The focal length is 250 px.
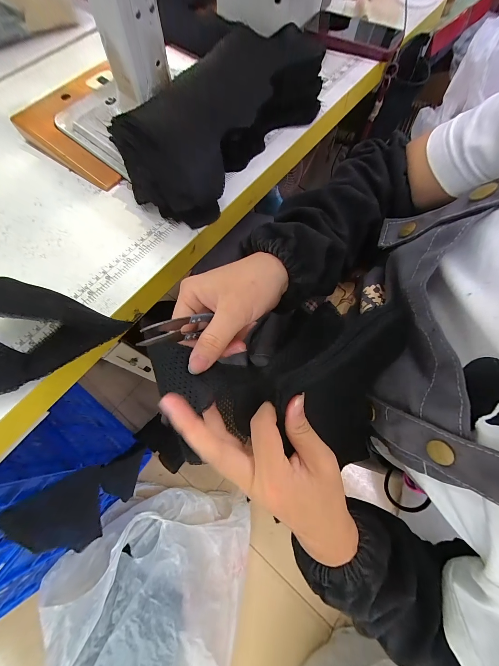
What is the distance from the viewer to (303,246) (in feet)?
0.63

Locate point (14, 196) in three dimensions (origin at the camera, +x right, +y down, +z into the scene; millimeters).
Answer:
(-324, -188, 340)

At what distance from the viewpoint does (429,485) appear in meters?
0.18

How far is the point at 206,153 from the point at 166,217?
8.7 cm

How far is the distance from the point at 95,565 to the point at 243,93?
3.790 ft

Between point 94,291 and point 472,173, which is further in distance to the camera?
point 94,291

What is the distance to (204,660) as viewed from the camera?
0.66 meters

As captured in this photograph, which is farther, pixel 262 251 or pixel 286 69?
pixel 286 69

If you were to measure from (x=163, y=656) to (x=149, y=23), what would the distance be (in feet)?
4.06

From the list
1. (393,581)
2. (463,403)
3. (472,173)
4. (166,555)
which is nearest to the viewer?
(463,403)

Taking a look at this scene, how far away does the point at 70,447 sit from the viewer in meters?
0.60

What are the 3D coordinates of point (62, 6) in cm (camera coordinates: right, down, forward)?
(-34.6, -60.4, 45.6)

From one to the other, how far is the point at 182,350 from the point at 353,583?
7.99 inches

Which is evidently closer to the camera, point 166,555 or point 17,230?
point 17,230

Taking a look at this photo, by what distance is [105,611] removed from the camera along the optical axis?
0.68m

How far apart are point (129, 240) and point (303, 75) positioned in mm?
309

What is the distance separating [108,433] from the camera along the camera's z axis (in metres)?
0.78

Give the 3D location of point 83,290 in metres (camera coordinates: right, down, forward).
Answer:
(-0.189, -0.049, 0.280)

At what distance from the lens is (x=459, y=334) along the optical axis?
0.18 m

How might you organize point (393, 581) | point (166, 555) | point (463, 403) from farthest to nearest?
point (166, 555), point (393, 581), point (463, 403)

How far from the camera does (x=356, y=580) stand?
17.0cm

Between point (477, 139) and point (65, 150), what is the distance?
473 mm

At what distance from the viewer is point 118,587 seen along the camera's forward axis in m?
0.70
